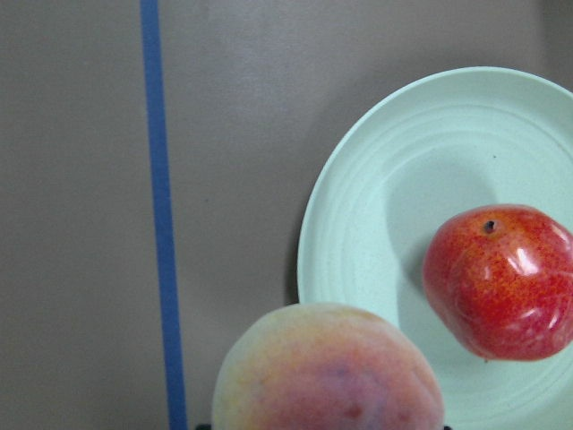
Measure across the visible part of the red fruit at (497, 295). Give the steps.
Physical span: about 7.4 cm
Edges: (497, 205), (497, 358)
Span in the image = 358 - 205 = 153 px
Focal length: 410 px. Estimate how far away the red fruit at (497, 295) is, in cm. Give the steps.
Distance from the camera = focal length * physical span / span in the image = 410 * 7.4 / 153 = 19.8 cm
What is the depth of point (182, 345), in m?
0.240
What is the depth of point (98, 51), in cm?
23.6
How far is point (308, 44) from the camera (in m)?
0.254
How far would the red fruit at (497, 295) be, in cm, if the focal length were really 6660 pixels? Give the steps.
Distance from the camera = focal length * physical span / span in the image = 6660 * 7.4 / 153 = 322.1 cm
